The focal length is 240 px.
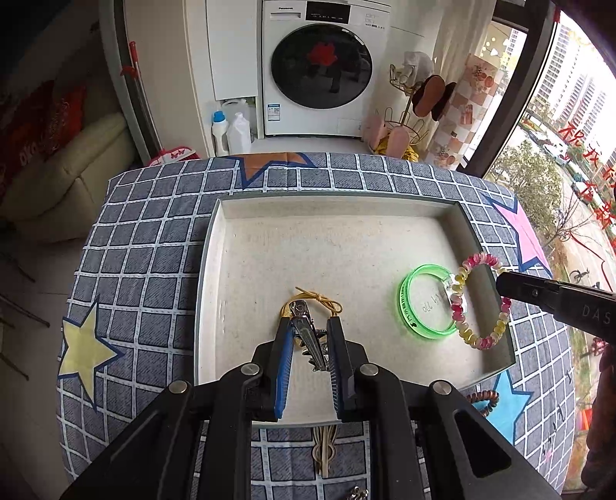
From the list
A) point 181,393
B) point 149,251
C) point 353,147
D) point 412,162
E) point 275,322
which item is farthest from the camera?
point 353,147

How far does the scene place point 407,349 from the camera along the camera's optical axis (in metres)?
0.196

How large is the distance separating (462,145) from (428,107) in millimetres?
244

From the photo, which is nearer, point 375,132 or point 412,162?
point 412,162

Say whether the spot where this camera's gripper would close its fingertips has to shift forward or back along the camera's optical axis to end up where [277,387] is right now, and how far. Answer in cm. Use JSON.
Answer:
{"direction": "back", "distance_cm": 6.2}

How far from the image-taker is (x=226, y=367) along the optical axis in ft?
0.590

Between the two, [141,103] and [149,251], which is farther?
[141,103]

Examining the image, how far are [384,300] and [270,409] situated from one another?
0.179m

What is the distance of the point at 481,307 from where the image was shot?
0.216 meters

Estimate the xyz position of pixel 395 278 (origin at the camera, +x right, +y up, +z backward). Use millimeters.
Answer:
(87, -16, -232)

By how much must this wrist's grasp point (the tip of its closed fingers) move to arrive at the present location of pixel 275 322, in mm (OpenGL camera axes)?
(-31, -18, -73)

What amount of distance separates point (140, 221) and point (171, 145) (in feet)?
2.869

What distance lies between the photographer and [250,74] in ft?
2.951

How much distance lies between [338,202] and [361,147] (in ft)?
4.025

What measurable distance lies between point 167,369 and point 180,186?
236 millimetres

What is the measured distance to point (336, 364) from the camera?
0.260ft

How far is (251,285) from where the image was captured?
0.719ft

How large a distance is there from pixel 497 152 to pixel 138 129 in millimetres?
1716

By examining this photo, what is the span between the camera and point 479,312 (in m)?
0.216

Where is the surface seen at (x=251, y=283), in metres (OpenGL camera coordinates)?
(-0.056, -0.019, -0.221)

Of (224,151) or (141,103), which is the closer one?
(141,103)

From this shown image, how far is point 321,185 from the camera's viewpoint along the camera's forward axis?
29.4 cm

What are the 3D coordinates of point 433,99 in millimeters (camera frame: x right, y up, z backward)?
(555, 741, -776)

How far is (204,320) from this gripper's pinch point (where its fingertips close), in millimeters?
101

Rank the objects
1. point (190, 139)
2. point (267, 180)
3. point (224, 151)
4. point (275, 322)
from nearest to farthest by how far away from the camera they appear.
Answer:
point (275, 322) → point (267, 180) → point (190, 139) → point (224, 151)

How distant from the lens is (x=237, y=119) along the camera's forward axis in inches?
39.64

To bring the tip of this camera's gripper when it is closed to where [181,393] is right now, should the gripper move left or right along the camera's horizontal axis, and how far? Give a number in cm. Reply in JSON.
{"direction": "left", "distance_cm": 4.0}
